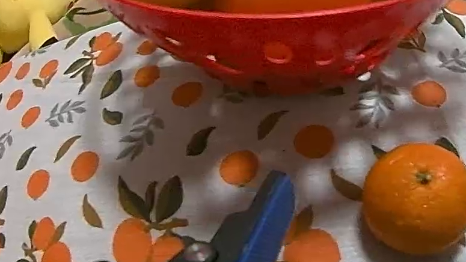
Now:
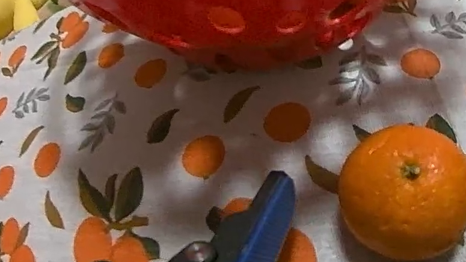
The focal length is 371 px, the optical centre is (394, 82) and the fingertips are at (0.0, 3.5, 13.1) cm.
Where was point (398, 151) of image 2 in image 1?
[413, 162]
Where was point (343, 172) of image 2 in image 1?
[365, 181]
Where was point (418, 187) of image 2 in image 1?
[429, 190]
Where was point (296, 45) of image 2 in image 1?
[323, 76]
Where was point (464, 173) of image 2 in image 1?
out of view
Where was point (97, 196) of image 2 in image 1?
[137, 200]
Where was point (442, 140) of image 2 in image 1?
[448, 155]
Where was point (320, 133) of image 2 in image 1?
[343, 150]
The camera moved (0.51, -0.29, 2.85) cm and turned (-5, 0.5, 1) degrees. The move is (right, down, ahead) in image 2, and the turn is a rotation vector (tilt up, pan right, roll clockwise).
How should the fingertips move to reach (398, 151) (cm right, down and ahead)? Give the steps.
Match in image 1: (413, 162)
Lens distortion: small
Without the rotation = (413, 162) rotated by (5, -0.5, -1) degrees = (411, 128)
Parallax in y = 128 − 151 = -23 px
Pixels from centre = 128 − 82 = 46 px
Depth = (focal length × move down − pixels from centre × move ahead) ÷ parallax = (371 × (-0.29) − 46 × 2.85) ÷ (-23) = (-107.59 − 131.1) ÷ (-23) = -238.69 ÷ (-23) = 10.4 cm
Right of the camera = (x − centre x) × depth ÷ focal length = (398 − 394) × 10.4 ÷ 371 = 0.1 cm
Down from the camera = (y − centre y) × depth ÷ focal length = (151 − 82) × 10.4 ÷ 371 = 1.9 cm
From the fingertips = (right, down, depth) − fingertips = (0.1, 1.9, 10.4) − (0.0, 3.5, 13.1) = (0.1, -1.6, -2.7) cm
If I closed now, would that point be between the fingertips? no
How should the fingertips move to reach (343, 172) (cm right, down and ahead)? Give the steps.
Match in image 1: (365, 181)
Lens distortion: small
Without the rotation = (365, 181) rotated by (5, -0.5, -1) degrees = (364, 148)
Parallax in y = 148 − 172 = -24 px
Pixels from centre = 148 − 82 = 66 px
Depth = (focal length × move down − pixels from centre × move ahead) ÷ parallax = (371 × (-0.29) − 66 × 2.85) ÷ (-24) = (-107.59 − 188.1) ÷ (-24) = -295.69 ÷ (-24) = 12.3 cm
Right of the camera ≈ -1.8 cm
Down from the camera ≈ 3.1 cm
From the fingertips = (right, down, depth) − fingertips = (-1.8, 3.1, 12.3) − (0.0, 3.5, 13.1) = (-1.8, -0.4, -0.8) cm
If I closed now, would that point be between the fingertips? yes
